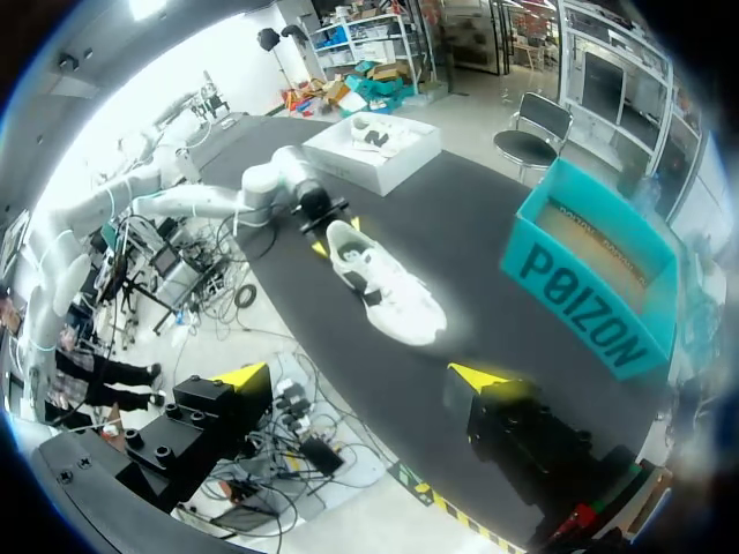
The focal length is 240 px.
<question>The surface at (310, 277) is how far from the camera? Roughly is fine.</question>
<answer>57 cm or so.</answer>
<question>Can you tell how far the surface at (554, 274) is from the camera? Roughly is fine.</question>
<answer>It's about 32 cm away.</answer>
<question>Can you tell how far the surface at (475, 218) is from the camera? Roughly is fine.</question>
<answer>About 53 cm.</answer>
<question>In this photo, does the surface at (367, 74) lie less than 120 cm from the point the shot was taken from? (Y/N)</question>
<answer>N.</answer>
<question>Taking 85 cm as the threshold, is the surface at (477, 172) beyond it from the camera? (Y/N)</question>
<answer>N.</answer>
